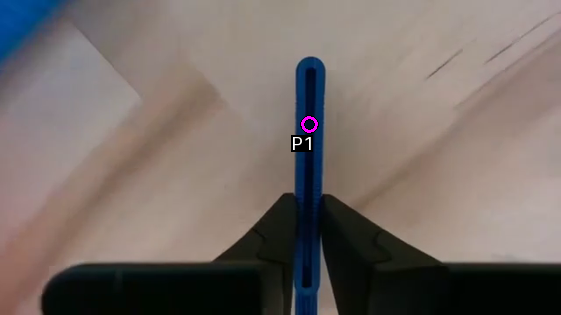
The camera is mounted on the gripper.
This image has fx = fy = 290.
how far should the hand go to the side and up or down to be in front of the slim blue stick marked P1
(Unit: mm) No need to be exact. The move is 1 mm to the left and 33 mm up.
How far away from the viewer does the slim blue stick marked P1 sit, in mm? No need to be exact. It's 99 mm away.
